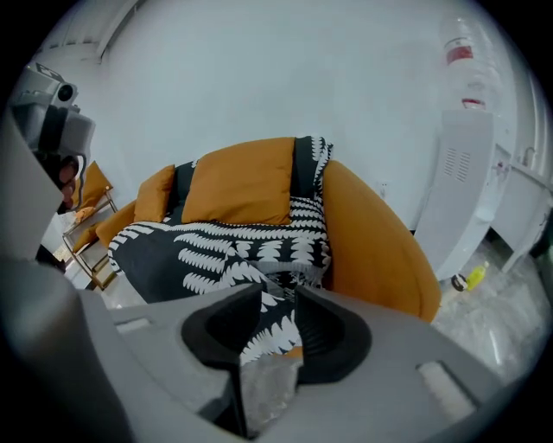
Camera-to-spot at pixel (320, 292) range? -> It's 88 millimeters away.
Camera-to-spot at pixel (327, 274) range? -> It's 266 millimeters away.
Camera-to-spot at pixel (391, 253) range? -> It's 115 millimeters away.
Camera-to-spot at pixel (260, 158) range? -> It's 484 millimeters away.
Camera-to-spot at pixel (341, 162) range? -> It's 606 millimeters away.
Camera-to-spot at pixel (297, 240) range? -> It's 274 millimeters away.
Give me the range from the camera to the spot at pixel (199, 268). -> Approximately 324 millimeters.
